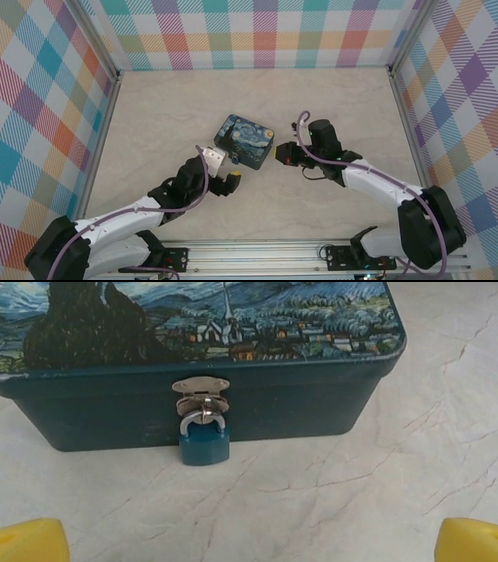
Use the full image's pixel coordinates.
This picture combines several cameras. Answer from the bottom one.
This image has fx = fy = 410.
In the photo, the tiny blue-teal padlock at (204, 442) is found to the left of the gripper.
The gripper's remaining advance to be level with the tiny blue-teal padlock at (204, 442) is 9.5 cm.
